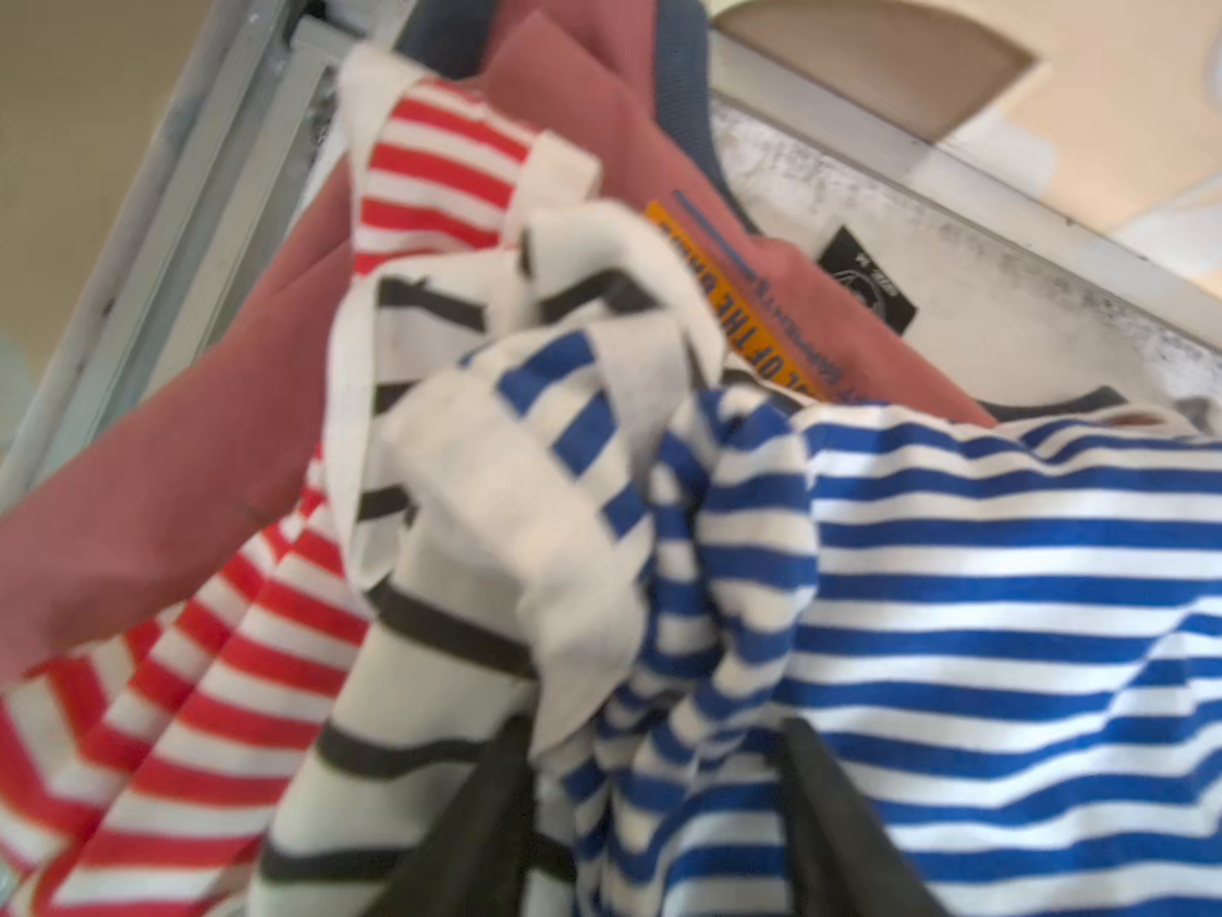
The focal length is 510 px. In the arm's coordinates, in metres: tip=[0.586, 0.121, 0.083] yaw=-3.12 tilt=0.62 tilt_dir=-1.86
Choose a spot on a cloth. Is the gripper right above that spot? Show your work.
Cloth: pixel (1055, 616)
Spot straight below the gripper: (659, 744)
Offset right in the image ≈ 0.074 m
Offset up in the image ≈ 0.021 m
Image right, in the arm's axes = (cos(yaw), sin(yaw)) = (cos(-3.12), sin(-3.12)) = (-1.000, -0.022)
Image up, in the arm's axes = (-sin(yaw), cos(yaw)) = (0.022, -1.000)
Move = offset right * image right + offset up * image up = 0.074 * (-1.000, -0.022) + 0.021 * (0.022, -1.000) = (-0.074, -0.023) m
New position = tip + move = (0.586, 0.121) + (-0.074, -0.023) = (0.512, 0.098) m
Length of the move = sqrt((-0.074)^2 + (-0.023)^2) = 0.077 m
Lined up (within 0.02 m)? 0.077 >= 0.02, so no
